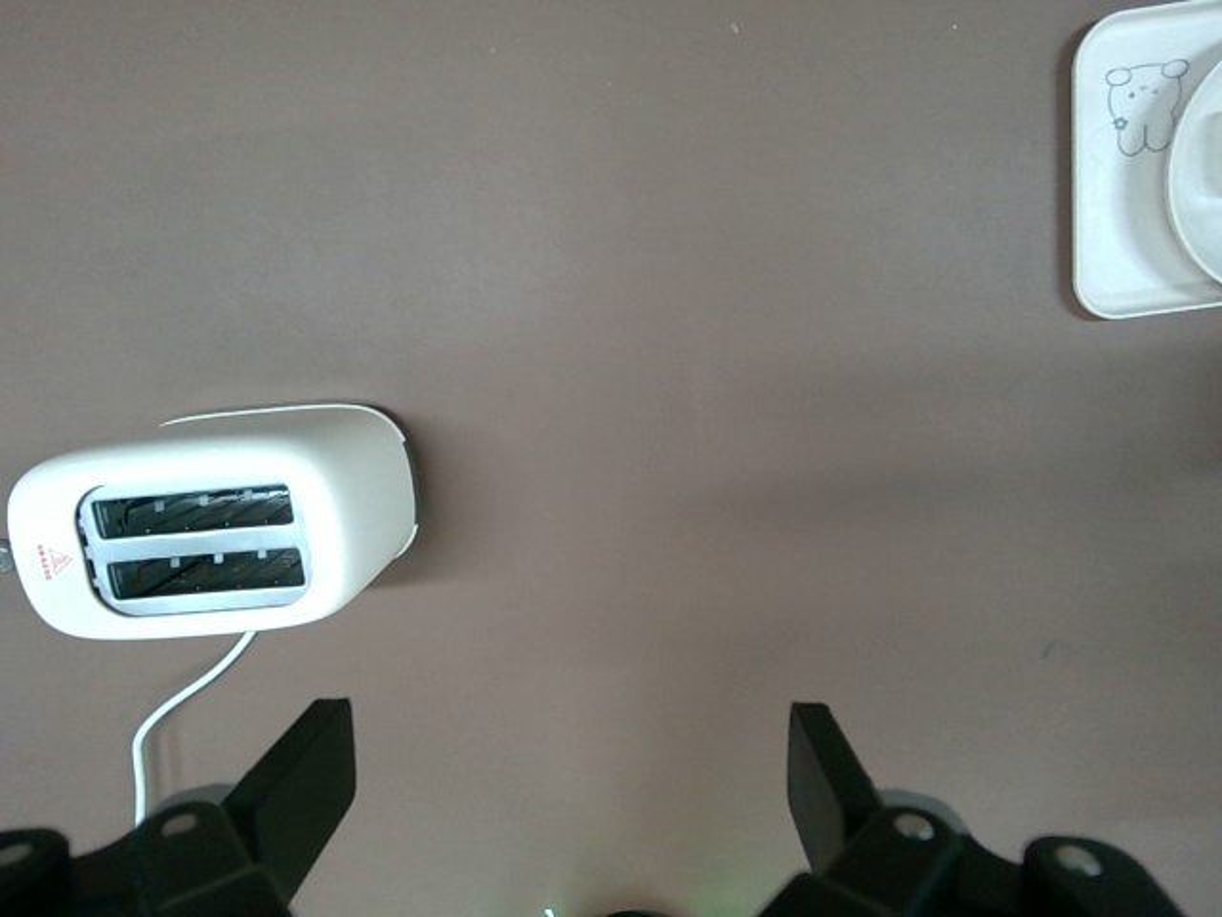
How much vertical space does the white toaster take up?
Approximately 6.4 in.
